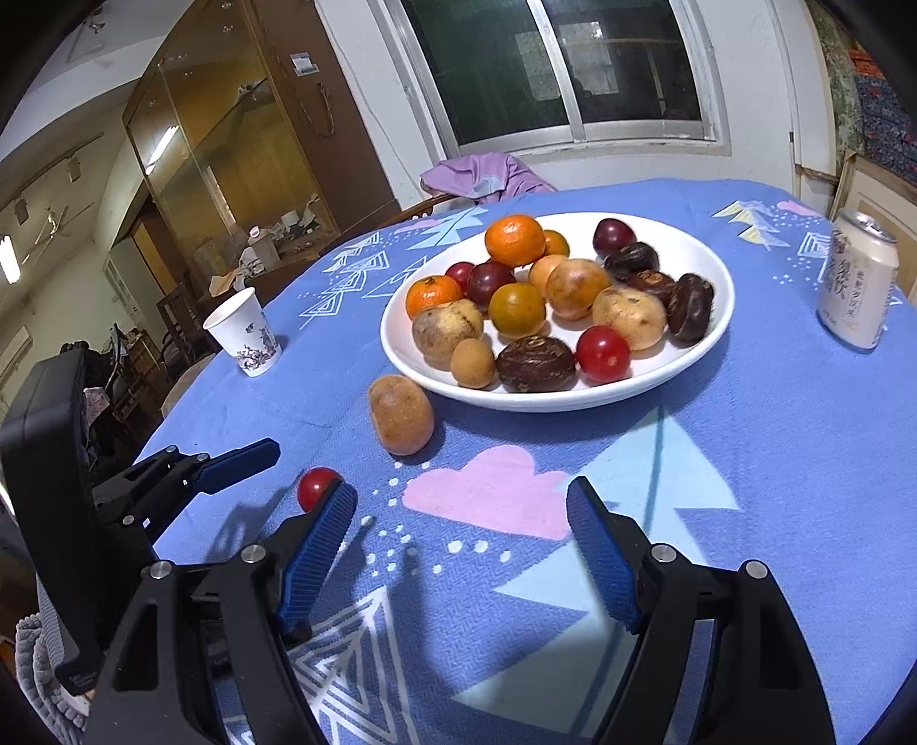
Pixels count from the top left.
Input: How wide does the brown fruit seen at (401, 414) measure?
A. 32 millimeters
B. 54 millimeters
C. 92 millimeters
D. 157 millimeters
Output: A
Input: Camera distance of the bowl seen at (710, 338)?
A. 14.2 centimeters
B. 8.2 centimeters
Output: A
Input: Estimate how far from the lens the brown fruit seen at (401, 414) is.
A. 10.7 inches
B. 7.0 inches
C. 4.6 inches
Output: B
